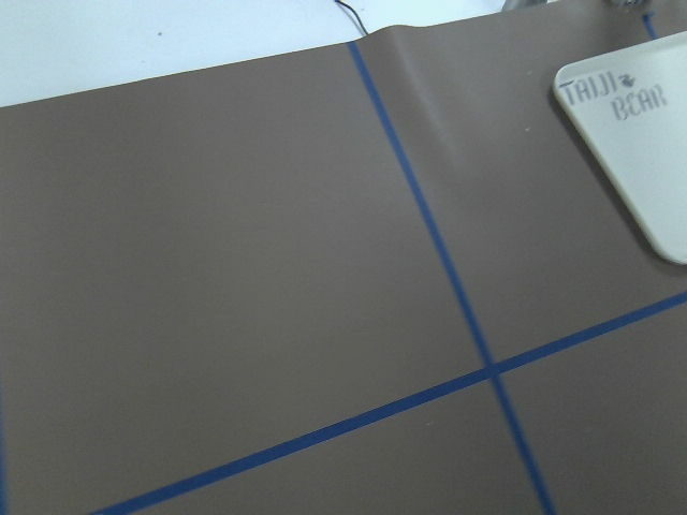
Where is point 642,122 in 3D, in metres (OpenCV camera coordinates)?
(0.353, -0.162, 0.587)

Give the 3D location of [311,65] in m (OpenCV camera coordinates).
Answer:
(-0.036, -0.219, 0.562)

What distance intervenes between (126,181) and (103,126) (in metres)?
0.071

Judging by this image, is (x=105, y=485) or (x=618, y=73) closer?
(x=105, y=485)

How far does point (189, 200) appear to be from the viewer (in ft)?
1.592

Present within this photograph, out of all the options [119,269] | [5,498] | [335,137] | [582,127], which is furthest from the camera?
[582,127]

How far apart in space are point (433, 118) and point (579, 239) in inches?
7.98

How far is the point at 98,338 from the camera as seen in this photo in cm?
42.8

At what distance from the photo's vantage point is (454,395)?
1.460ft

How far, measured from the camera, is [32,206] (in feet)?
1.525

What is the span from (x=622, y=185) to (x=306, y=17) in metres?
0.436

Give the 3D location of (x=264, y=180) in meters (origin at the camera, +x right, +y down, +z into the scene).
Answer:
(-0.080, -0.080, 0.502)

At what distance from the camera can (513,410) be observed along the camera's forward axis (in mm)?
446

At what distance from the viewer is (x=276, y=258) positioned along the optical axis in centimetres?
47.3

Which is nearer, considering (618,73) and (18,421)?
(18,421)

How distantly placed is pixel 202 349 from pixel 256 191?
163 mm

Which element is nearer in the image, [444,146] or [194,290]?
[194,290]

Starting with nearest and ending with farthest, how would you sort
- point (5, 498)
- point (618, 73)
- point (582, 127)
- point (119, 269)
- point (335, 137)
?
point (5, 498)
point (119, 269)
point (335, 137)
point (582, 127)
point (618, 73)

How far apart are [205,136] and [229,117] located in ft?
0.111

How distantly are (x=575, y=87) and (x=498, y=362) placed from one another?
0.358 m

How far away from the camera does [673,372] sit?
47.7cm

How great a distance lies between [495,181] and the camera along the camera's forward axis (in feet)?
1.751

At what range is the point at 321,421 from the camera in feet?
1.391
